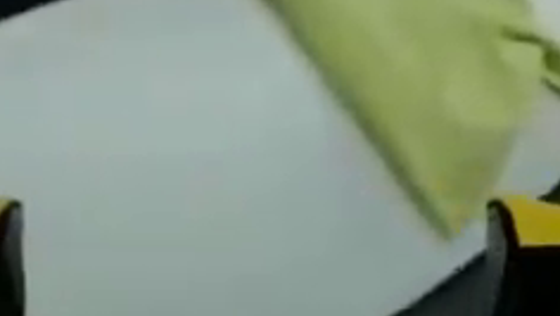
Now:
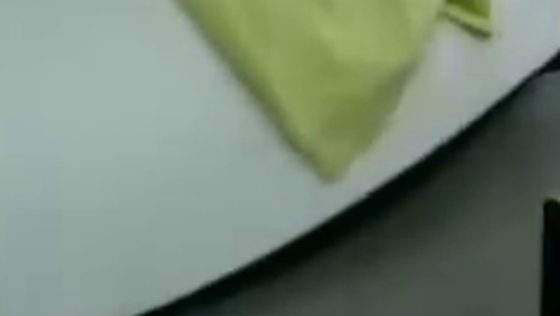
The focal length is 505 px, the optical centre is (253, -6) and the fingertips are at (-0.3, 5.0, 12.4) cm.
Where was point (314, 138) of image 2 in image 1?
[436, 197]
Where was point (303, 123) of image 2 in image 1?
[426, 181]
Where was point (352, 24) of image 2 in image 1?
[465, 86]
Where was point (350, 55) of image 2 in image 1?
[465, 117]
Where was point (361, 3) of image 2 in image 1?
[472, 64]
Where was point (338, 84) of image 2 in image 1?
[455, 145]
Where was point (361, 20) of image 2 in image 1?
[473, 81]
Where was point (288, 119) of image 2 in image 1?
[413, 178]
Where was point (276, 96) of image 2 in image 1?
[402, 155]
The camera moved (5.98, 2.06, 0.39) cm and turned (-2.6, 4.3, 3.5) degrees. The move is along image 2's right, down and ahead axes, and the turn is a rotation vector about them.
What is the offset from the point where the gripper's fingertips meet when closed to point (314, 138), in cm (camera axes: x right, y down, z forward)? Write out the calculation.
Same point in image 1: (436, 197)
Lens distortion: too large to triangulate
Depth by eye ≈ 27.0 cm
Right of the camera ≈ 3.4 cm
Down from the camera ≈ 8.0 cm
Offset = (right, down, depth) - fingertips = (3.4, 8.0, 27.0) - (-0.3, 5.0, 12.4) = (3.7, 3.0, 14.6) cm
If I closed now, would that point be between the fingertips? no
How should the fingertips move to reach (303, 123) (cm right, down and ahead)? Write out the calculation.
Same point in image 1: (426, 181)
Lens distortion: too large to triangulate
Depth by eye ≈ 27.1 cm
Right of the camera ≈ 2.7 cm
Down from the camera ≈ 7.1 cm
Offset = (right, down, depth) - fingertips = (2.7, 7.1, 27.1) - (-0.3, 5.0, 12.4) = (3.0, 2.1, 14.7) cm
If I closed now, would that point be between the fingertips? no
